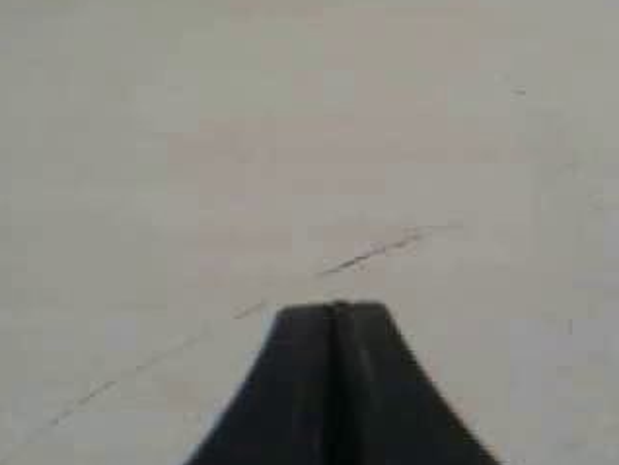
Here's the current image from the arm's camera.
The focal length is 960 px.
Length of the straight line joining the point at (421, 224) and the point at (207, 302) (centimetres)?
10
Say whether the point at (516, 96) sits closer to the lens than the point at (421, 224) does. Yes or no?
no
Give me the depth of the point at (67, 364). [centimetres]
35
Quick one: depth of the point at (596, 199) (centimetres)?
42
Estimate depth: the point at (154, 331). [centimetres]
36
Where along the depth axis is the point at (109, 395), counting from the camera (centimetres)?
34
